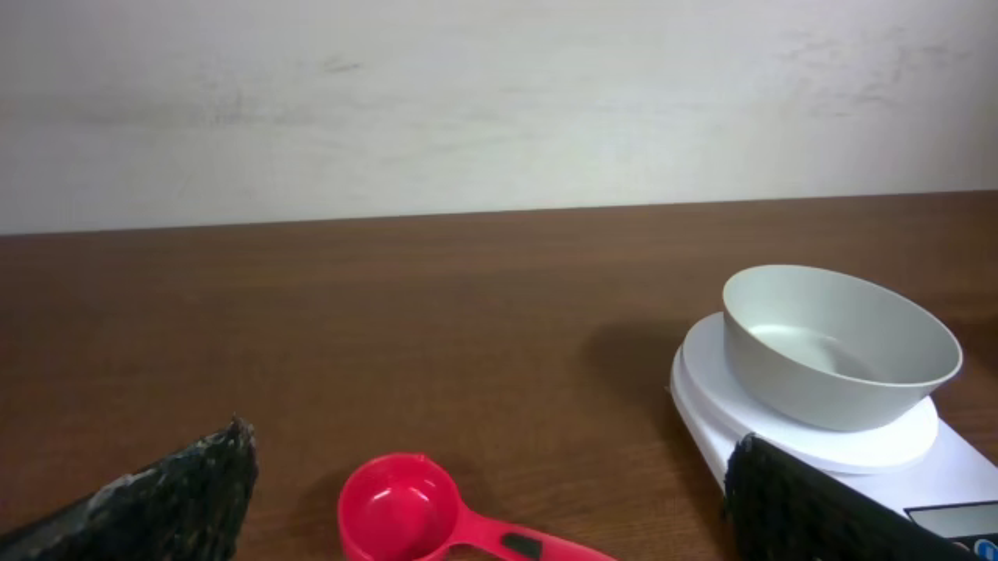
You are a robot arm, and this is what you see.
My hand camera: how far up or down to the scale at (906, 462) from my aim? Answer: Down by 13.6 centimetres
Looking at this wrist-camera photo, should the end effector go up or down to be pointed right at the scoop at (407, 519)? Answer: Down
How far are the tips of the gripper jaws from the bowl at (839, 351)? Answer: 32.6 centimetres
With respect to the gripper, is the scoop at (407, 519) located on the left or on the right? Answer: Left
